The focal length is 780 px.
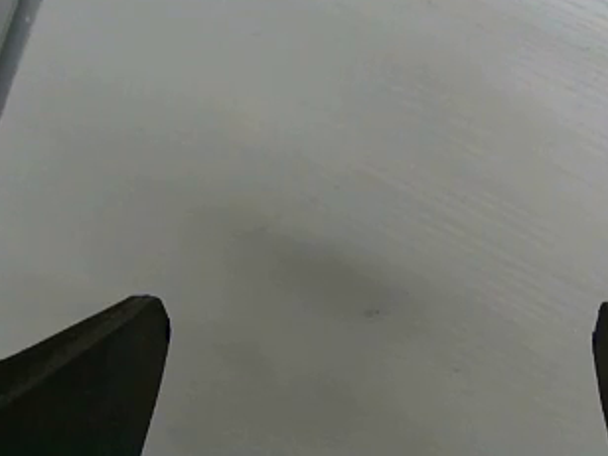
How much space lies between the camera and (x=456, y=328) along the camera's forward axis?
11.04 inches

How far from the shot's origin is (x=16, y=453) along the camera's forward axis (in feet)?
0.331

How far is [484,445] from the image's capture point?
28.7 cm

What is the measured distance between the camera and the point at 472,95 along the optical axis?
26.4cm

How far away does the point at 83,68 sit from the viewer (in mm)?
290

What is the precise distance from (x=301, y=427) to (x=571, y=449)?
0.103 metres

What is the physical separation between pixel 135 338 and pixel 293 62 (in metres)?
0.157

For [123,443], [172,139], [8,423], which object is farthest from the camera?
[172,139]

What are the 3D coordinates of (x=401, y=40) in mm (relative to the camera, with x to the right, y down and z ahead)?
(34, -65, 265)

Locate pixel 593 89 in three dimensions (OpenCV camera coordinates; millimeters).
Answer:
(99, -47, 255)

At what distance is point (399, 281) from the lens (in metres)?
0.281

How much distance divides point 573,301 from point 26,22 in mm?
222

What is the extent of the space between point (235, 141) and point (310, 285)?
59 millimetres

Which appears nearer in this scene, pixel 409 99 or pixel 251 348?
pixel 409 99

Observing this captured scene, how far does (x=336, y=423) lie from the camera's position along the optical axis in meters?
0.297

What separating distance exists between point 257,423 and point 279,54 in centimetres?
13.9

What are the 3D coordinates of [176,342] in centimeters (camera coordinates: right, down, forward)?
(-4.8, 4.4, 30.3)

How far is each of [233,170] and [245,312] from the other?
2.10 inches

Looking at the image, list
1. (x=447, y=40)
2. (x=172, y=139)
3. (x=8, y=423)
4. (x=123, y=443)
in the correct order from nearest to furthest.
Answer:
(x=8, y=423) < (x=123, y=443) < (x=447, y=40) < (x=172, y=139)

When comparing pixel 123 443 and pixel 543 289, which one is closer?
pixel 123 443

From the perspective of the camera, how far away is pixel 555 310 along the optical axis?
0.272m

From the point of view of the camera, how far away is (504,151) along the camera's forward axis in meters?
0.265

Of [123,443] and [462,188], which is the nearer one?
[123,443]
